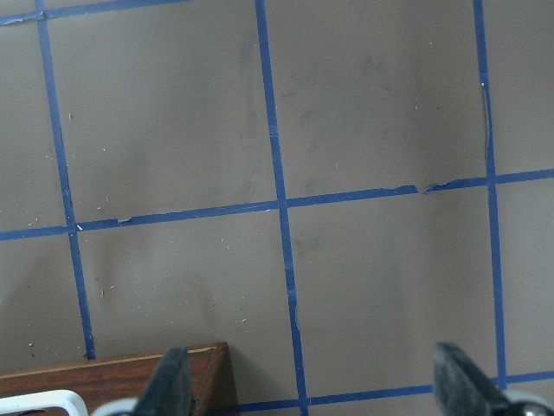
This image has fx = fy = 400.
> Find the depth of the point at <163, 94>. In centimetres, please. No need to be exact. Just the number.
45
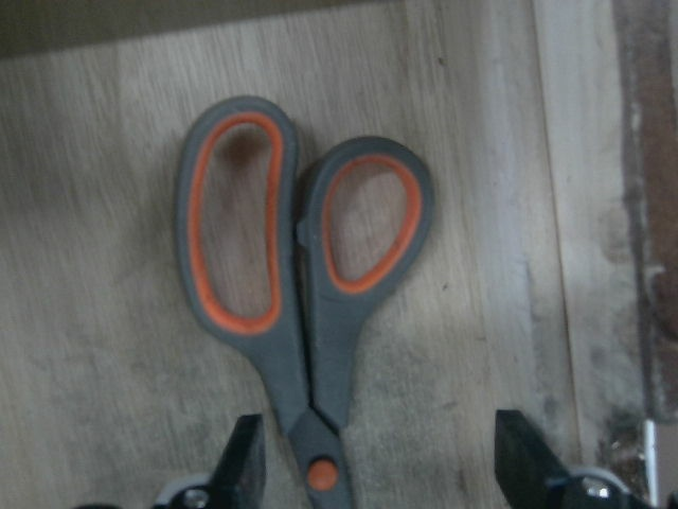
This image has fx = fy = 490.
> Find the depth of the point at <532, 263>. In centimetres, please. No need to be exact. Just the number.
13
